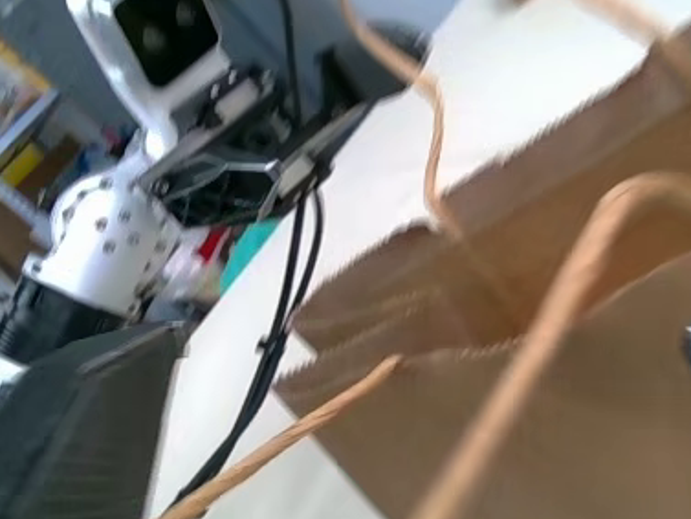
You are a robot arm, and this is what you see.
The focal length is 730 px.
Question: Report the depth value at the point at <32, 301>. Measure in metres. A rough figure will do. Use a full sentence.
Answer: The range from the camera to the point at <32, 301> is 0.35 metres.

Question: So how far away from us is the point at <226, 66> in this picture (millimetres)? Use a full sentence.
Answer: The estimated depth of the point at <226, 66> from the camera is 292 millimetres.

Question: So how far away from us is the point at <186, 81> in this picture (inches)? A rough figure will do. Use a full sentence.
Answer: The camera sees the point at <186, 81> at a depth of 11 inches.

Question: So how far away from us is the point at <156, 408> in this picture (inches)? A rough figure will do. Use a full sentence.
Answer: Seen from the camera, the point at <156, 408> lies at a depth of 4 inches.

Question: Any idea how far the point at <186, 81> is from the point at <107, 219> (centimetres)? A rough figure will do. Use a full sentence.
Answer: Going straight from the point at <186, 81> to the point at <107, 219> covers 9 centimetres.

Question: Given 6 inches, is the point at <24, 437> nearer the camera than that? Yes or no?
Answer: Yes

